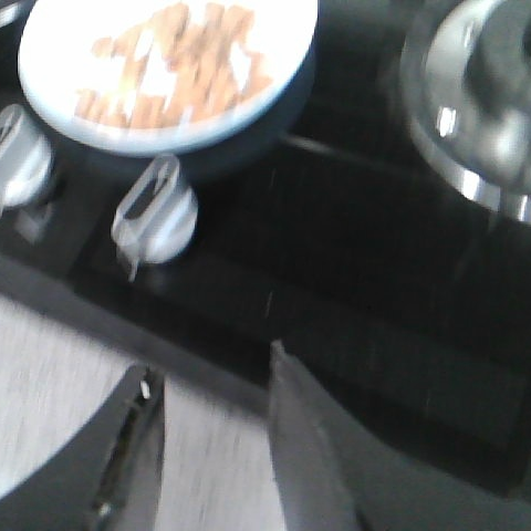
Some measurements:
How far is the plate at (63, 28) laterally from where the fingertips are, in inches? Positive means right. -3.9
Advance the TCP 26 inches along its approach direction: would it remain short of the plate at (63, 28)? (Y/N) N.
